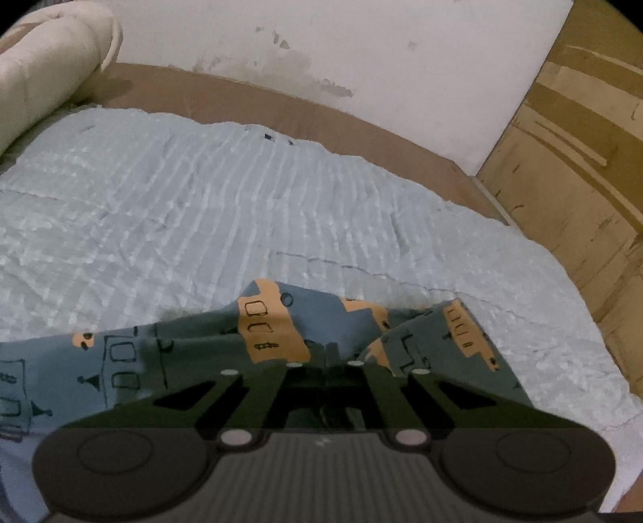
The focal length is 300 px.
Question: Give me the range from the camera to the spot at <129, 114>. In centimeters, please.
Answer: Estimated at 36.0 cm.

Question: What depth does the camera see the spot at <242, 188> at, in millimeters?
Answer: 320 mm, roughly.

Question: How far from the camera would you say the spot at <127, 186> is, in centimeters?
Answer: The depth is 25.3 cm.

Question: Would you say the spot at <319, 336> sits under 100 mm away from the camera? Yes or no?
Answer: no

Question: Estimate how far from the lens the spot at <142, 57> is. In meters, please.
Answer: 0.829 m.

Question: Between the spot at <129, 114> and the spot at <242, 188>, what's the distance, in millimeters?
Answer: Best guess: 290 mm.

